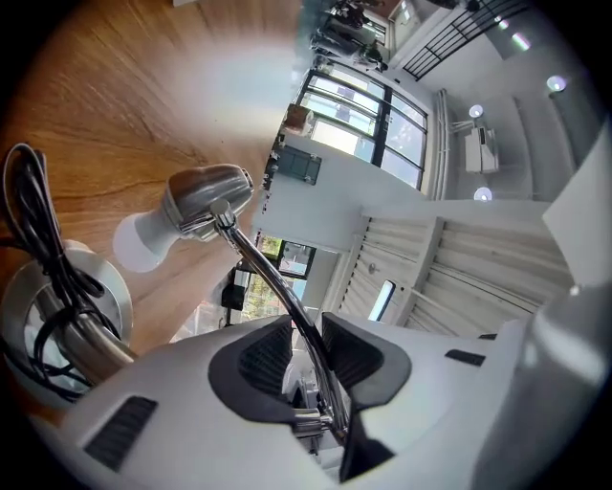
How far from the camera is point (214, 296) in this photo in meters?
2.372

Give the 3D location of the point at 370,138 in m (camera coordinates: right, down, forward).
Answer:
(1.913, -3.159, 3.525)

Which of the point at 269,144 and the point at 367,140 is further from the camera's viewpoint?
the point at 367,140

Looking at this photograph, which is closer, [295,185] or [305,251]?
[295,185]

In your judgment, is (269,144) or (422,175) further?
(422,175)

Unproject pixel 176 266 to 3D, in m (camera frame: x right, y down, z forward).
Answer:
(-0.275, 0.047, 0.244)

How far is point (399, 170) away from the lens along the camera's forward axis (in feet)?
12.563

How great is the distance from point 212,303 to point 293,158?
3.397 metres

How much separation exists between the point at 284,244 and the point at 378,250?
7.284 ft

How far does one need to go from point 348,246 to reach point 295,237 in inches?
54.80

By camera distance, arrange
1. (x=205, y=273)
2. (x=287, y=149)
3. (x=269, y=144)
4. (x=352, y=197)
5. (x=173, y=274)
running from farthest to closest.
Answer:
(x=352, y=197), (x=287, y=149), (x=269, y=144), (x=205, y=273), (x=173, y=274)

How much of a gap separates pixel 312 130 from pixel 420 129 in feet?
14.096

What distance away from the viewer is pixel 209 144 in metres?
0.243

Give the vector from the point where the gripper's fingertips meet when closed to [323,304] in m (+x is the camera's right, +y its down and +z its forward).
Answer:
(0.519, 1.772, 4.033)

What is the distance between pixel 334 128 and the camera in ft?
11.011

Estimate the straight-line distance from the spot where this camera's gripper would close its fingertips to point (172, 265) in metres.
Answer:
0.302

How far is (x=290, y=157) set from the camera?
2.898 meters

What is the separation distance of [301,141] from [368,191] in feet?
6.818

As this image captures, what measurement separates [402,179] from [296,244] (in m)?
3.902

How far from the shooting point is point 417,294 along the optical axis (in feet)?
4.984

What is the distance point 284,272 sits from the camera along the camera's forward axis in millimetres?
3821

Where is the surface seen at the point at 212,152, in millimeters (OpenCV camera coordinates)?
(-214, -210, 264)

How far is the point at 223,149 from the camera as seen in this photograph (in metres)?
0.302

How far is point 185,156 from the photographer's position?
19.0cm

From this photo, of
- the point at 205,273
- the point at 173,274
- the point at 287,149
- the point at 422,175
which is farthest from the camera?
the point at 422,175

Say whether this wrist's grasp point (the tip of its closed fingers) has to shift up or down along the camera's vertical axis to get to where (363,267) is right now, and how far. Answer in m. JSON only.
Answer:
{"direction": "down", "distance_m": 0.502}

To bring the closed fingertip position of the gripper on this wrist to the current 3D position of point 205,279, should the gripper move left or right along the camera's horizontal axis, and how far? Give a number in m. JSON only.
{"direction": "left", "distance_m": 0.332}
